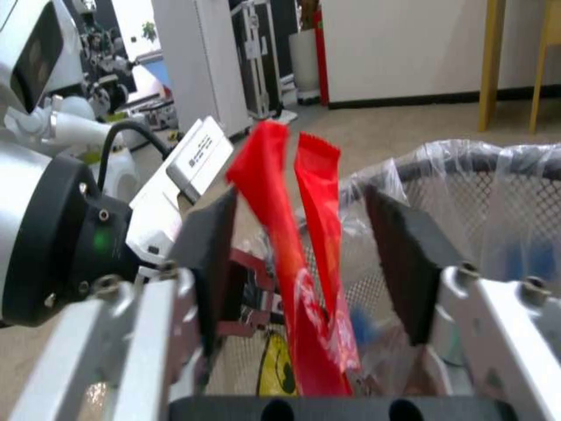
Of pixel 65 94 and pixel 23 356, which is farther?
pixel 65 94

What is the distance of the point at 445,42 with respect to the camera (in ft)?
5.497

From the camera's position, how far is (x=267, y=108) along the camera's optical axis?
2.490 meters

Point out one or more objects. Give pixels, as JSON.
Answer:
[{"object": "red wrapper", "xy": [285, 248]}]

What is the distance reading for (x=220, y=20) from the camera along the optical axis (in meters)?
1.980

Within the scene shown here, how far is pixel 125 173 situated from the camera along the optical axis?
134.8 centimetres

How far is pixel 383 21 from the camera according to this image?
72.75 inches

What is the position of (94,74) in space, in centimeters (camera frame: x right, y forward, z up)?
(-176.3, 266.6, 96.0)

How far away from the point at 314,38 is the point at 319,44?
0.099 metres

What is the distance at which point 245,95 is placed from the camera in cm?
245.6

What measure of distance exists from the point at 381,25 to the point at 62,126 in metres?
1.814

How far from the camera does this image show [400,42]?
182.7 centimetres

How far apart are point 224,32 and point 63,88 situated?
1.103m

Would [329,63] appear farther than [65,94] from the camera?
Yes

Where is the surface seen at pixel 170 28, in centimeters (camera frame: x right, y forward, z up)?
(-81.0, 206.6, 99.4)

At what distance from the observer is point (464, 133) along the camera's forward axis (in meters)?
1.344

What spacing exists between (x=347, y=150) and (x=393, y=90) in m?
0.695

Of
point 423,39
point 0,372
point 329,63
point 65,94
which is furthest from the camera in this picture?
point 329,63
